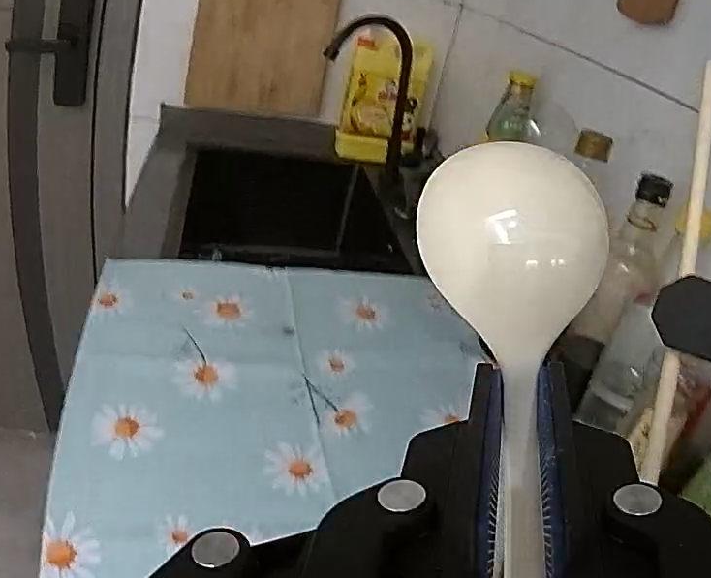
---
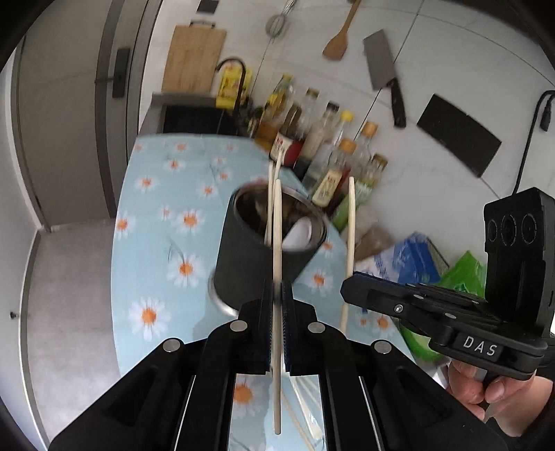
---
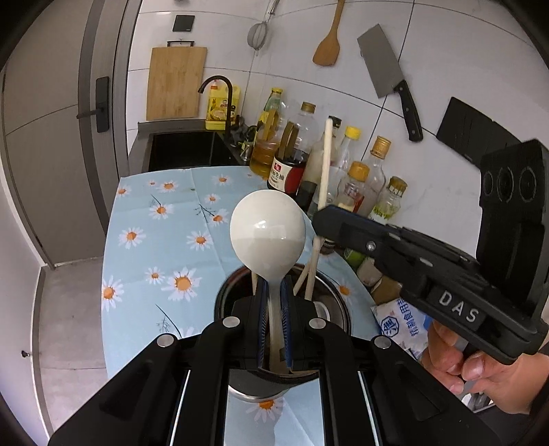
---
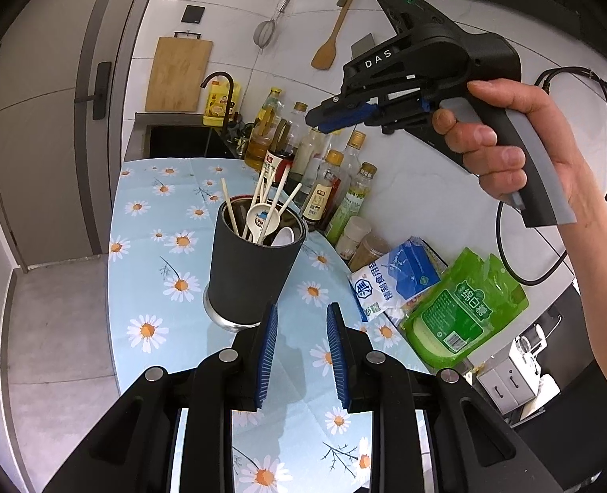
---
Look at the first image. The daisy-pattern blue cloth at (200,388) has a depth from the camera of fifty-three centimetres.
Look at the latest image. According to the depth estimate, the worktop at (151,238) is forty centimetres from the camera.
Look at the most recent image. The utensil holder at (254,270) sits twenty-seven centimetres from the camera.
